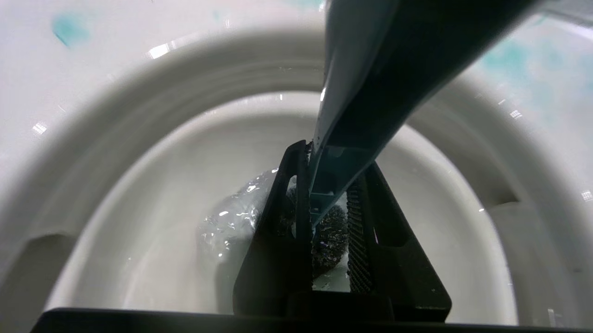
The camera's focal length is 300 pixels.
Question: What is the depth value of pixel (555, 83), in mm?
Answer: 158 mm

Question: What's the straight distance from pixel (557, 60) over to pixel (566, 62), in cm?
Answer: 0.5 cm

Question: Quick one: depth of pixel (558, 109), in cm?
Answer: 15.6 cm

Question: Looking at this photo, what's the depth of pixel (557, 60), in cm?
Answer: 16.0 cm

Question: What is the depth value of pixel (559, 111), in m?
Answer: 0.156 m

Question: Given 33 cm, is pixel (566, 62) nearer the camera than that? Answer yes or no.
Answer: yes

